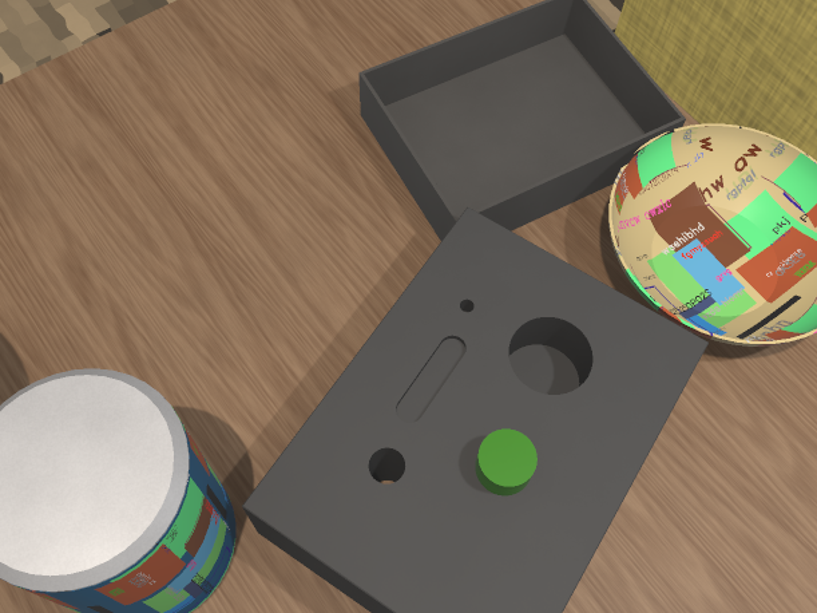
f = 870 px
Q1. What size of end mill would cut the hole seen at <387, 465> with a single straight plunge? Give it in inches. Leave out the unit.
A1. 0.6

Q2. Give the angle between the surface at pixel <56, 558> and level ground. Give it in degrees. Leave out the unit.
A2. 0

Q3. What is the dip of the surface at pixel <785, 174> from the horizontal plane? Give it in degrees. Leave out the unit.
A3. 52

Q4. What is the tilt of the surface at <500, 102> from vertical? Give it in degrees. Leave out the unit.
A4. 90

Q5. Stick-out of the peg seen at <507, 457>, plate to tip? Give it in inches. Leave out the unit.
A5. 0.5

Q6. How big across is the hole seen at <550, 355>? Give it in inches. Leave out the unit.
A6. 1.4

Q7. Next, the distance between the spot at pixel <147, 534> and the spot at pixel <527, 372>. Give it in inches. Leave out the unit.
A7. 7.5

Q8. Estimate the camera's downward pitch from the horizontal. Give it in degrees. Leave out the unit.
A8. 64

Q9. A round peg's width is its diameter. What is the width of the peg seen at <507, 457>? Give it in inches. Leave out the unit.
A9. 0.9

